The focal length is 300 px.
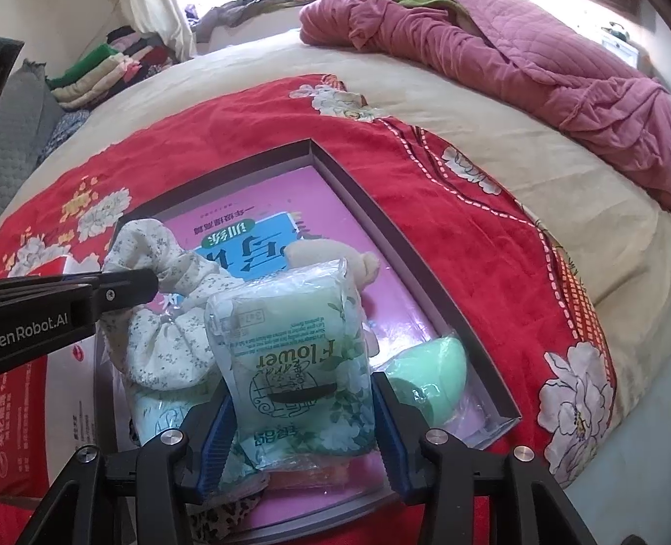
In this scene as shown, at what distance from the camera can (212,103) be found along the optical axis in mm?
497

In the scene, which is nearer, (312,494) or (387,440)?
(387,440)

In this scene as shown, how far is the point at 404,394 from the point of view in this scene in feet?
0.403

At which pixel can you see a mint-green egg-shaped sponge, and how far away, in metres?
[430,371], 0.129 metres

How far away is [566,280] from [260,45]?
58.67 inches

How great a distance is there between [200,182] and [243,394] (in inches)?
9.97

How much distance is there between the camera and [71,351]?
132mm

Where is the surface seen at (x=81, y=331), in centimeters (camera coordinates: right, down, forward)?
(-8.5, 1.8, 7.3)

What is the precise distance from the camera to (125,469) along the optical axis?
5.3cm

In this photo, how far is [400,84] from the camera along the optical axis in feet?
1.688

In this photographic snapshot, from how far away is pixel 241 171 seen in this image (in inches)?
11.50

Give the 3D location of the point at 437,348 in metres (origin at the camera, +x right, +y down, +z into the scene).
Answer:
(0.051, 0.037, 0.141)

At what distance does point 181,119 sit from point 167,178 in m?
0.222

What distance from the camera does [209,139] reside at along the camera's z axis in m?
0.412

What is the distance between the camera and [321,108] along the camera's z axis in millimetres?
419

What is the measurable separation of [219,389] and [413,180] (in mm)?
263

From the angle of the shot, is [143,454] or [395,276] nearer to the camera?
[143,454]
